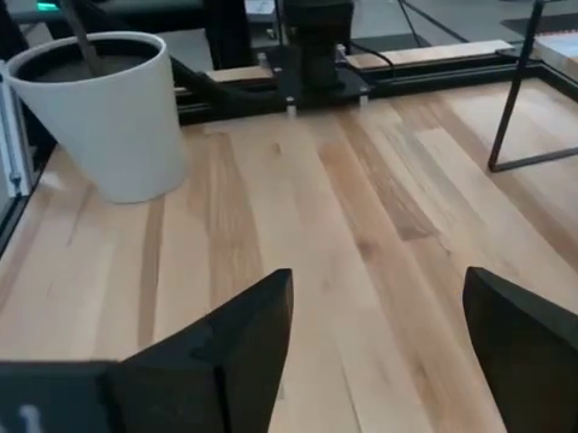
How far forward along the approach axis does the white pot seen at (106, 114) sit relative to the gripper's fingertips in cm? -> 25.4
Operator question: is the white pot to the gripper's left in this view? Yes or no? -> Yes.
